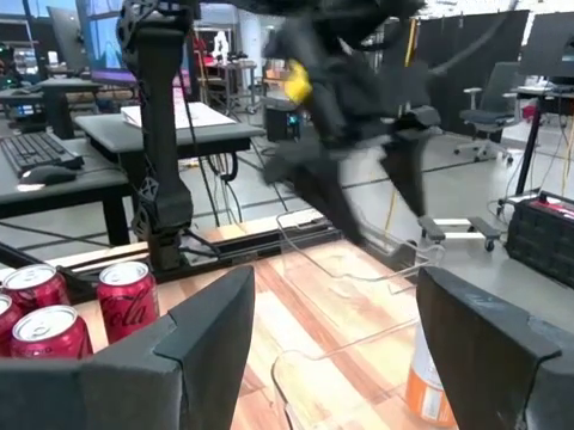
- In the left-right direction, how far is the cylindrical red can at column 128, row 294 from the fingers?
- left 0.211 metres
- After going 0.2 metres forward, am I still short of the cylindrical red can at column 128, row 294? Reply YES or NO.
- YES
